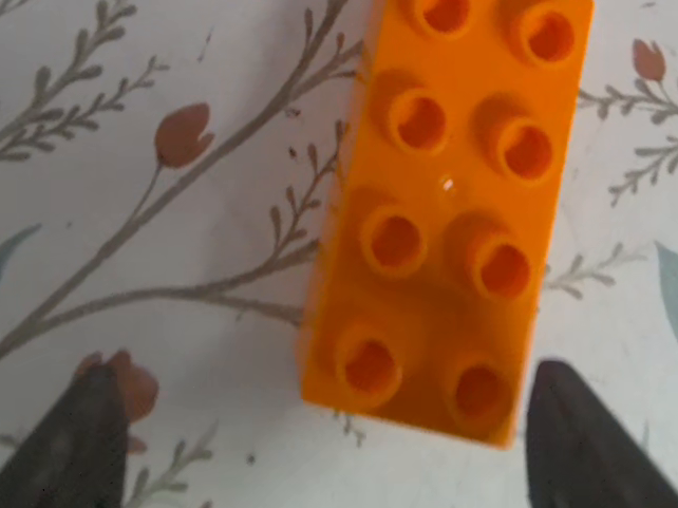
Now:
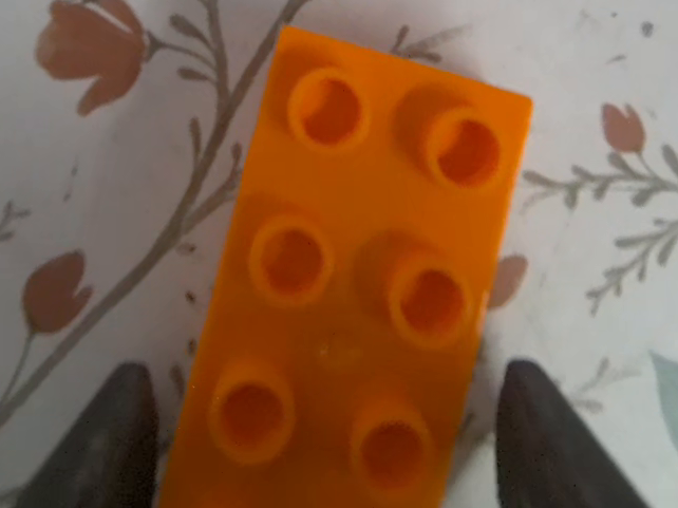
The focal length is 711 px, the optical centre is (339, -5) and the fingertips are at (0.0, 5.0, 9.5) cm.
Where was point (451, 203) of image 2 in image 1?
[541, 77]
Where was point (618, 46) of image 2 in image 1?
out of view
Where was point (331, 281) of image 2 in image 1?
[451, 135]
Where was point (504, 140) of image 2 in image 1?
[577, 34]
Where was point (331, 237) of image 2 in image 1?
[449, 101]
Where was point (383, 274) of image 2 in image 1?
[491, 131]
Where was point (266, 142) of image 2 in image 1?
[392, 27]
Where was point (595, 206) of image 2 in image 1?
[621, 119]
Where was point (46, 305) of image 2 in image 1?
[174, 144]
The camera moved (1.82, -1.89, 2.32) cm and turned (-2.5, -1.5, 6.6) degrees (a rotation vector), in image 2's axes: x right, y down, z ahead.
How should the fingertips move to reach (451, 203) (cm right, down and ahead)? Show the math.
Match in image 1: (541, 77)
Lens distortion: small
Without the rotation = (541, 77) rotated by (2.5, 1.5, -6.6) degrees = (567, 21)
Shift in y = 21 − 203 = -182 px
Pixels from centre = 21 − (-5) = 26 px
Depth = (focal length × move down − pixels from centre × move ahead) / shift = (711 × (-1.89) − 26 × 2.32) / (-182) = (-1343.79 − 60.32) / (-182) = -1404.11 / (-182) = 7.7 cm
Right of the camera ≈ 1.2 cm
Down from the camera ≈ 2.1 cm
Offset = (right, down, depth) − fingertips = (1.2, 2.1, 7.7) − (0.0, 5.0, 9.5) = (1.2, -2.9, -1.8) cm
Between the fingers? no
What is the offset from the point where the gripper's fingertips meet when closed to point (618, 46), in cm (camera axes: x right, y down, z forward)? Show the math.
Match in image 1: out of view, so can't triangulate
Depth ≈ 10.2 cm
Right of the camera = (x − centre x) × depth / focal length = (618 − 339) × 10.2 / 711 = 4.0 cm
Down from the camera = (y − centre y) × depth / focal length = (46 − (-5)) × 10.2 / 711 = 0.7 cm
Offset = (right, down, depth) − fingertips = (4.0, 0.7, 10.2) − (0.0, 5.0, 9.5) = (4.0, -4.3, 0.7) cm
Between the fingers? no
